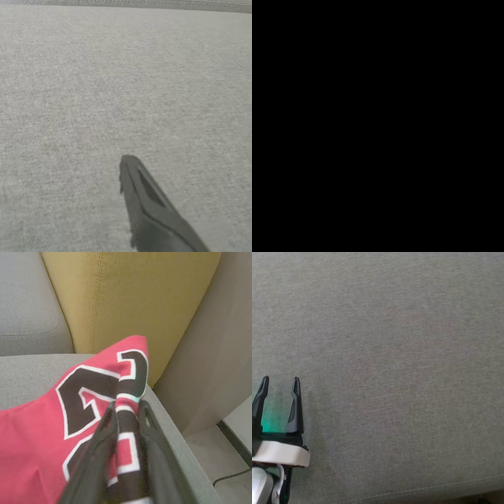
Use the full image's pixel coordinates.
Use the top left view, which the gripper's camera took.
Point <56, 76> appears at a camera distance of 194 millimetres.
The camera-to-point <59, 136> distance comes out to 154 millimetres.
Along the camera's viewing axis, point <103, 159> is 151 millimetres out.
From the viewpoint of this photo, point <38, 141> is 148 millimetres away.
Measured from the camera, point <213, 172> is 164 millimetres away.
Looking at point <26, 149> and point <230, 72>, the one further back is point <230, 72>.
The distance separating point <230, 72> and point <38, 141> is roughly 159 millimetres.
